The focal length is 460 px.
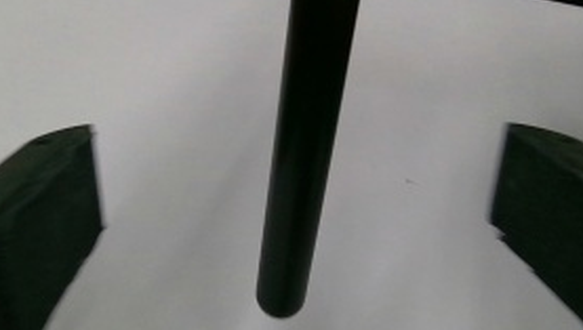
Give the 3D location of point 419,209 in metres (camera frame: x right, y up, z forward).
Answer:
(0.059, -0.020, 0.216)

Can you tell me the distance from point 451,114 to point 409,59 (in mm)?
60

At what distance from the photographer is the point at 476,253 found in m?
0.202

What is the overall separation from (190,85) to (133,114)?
0.133 feet

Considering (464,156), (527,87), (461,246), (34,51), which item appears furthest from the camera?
(527,87)

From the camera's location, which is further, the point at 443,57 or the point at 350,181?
the point at 443,57

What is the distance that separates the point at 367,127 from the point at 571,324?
0.128 metres

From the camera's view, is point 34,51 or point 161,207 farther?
point 34,51

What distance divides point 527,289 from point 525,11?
11.80 inches

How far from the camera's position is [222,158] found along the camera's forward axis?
8.76 inches

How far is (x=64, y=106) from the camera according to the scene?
23.5 cm

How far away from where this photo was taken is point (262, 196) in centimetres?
20.9

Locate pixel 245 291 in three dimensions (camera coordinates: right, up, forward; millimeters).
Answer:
(-18, -47, 173)

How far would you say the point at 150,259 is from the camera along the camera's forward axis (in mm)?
177

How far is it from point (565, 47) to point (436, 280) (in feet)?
0.877

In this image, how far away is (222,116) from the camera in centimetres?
24.5

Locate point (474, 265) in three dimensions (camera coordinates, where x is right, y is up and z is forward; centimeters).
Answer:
(7.6, -4.2, 19.6)

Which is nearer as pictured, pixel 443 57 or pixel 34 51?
pixel 34 51

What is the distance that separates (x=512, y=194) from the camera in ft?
0.300

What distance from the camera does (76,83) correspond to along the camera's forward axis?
0.251 meters

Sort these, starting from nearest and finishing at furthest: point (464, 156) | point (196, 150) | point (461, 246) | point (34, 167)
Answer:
point (34, 167), point (461, 246), point (196, 150), point (464, 156)

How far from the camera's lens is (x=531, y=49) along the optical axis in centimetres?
35.0

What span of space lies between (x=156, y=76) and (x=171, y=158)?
0.071 m
